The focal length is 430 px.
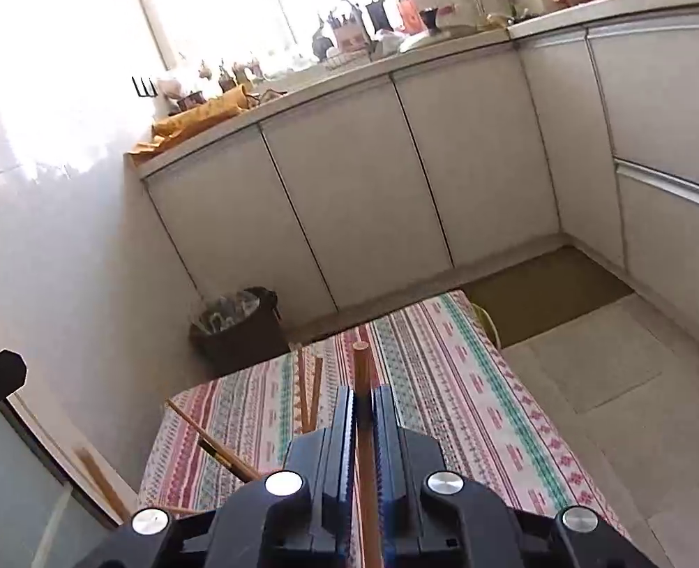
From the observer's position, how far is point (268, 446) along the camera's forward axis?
0.590 meters

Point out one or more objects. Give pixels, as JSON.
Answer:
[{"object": "darker chopstick", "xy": [366, 503]}]

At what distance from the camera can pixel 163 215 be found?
1234mm

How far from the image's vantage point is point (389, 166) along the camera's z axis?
1218mm

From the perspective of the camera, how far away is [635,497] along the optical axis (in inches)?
21.90

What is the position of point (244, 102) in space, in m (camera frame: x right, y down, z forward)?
(-0.331, -0.566, 1.236)

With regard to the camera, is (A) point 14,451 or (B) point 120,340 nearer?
(A) point 14,451

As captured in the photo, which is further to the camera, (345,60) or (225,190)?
(345,60)

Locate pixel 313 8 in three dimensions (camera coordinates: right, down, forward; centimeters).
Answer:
(-16.5, -119.4, 158.3)

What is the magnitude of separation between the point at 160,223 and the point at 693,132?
4.523 feet

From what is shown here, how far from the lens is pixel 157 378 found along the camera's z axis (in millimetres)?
939

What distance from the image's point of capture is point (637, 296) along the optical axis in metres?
1.003

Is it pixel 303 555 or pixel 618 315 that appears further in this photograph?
pixel 618 315

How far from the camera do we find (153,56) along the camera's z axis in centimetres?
154.0

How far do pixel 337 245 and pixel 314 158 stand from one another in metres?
0.275

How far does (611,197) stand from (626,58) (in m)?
0.389

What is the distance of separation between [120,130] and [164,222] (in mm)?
335

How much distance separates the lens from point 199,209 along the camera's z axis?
123.6 centimetres
